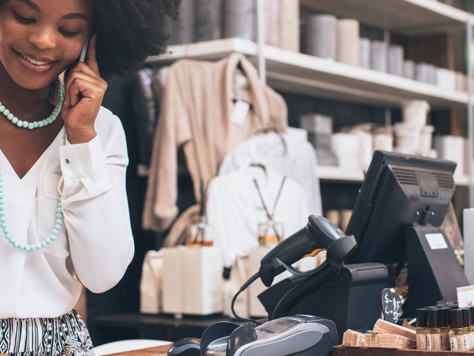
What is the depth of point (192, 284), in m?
2.820
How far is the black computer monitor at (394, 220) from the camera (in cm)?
183.9
